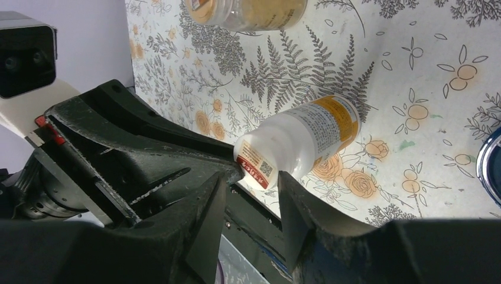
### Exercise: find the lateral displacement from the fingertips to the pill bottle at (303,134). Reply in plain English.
The off-center distance of the pill bottle at (303,134) from the gripper centerline is 1.3 inches right.

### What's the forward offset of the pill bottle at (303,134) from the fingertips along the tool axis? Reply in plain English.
For the fingertips to be even with the pill bottle at (303,134), the arm must advance 1.3 inches.

